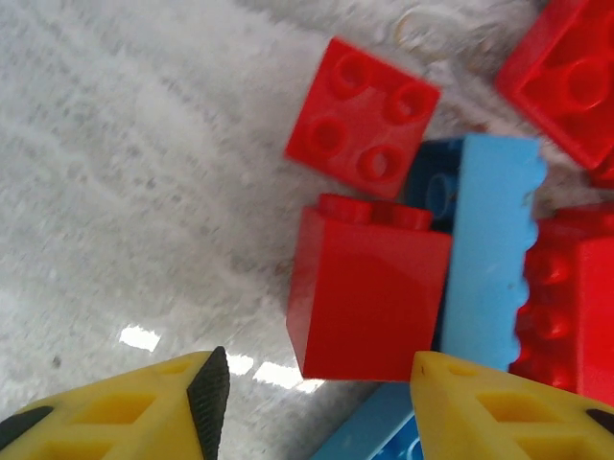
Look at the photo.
Sweeping sideways from the photo's centre, which direction gets you to the edge without ever passing the square red plastic brick at (557, 77), right or left?
Answer:
left
A curtain is lowered over the photo from its top edge. Which of the blue brick at (476, 181) or the square red plastic brick at (557, 77) gets covered first?
Answer:
the square red plastic brick
Is the square red plastic brick at (557, 77)'s center x pixel coordinate less than the red lego at (366, 115)'s?
Answer:
no
Turn the picture upside down. Is the blue brick at (476, 181) now to the right or left of the red lego at (366, 115)?
Answer:
left
